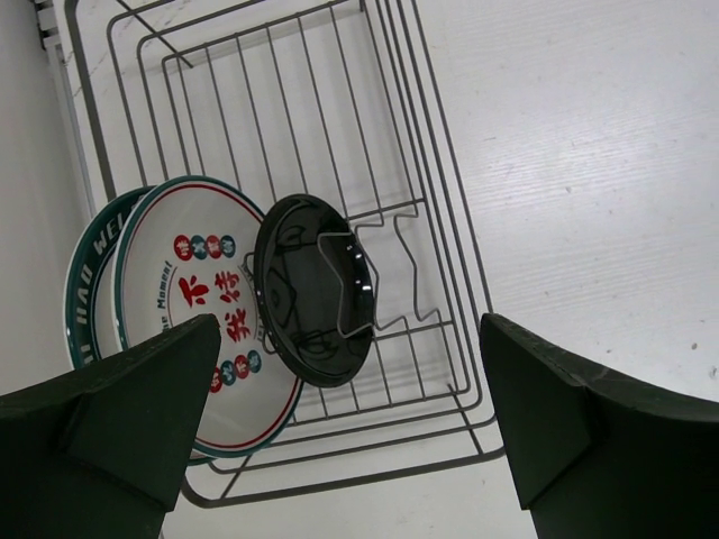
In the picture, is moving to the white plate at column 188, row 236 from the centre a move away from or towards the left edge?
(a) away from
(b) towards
(b)
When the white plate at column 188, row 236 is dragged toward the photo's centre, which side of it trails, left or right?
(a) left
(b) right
(a)
